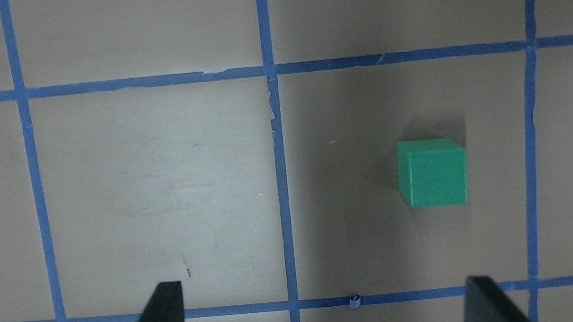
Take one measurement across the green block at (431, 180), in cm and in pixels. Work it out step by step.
Real size: about 5.9 cm
Edge pixels: (430, 140), (433, 206)
Size in the image = sqrt((433 - 430)^2 + (206 - 140)^2) = 66 px
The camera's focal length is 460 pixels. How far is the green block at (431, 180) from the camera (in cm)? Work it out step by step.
Distance from the camera = focal length * real size / size in the image = 460 * 5.9 / 66 = 41.1 cm
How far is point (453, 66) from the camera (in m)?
0.43
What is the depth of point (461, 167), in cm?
39.4
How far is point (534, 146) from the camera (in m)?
0.44
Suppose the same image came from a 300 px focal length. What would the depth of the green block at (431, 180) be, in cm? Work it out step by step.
Distance from the camera = focal length * real size / size in the image = 300 * 5.9 / 66 = 26.8 cm
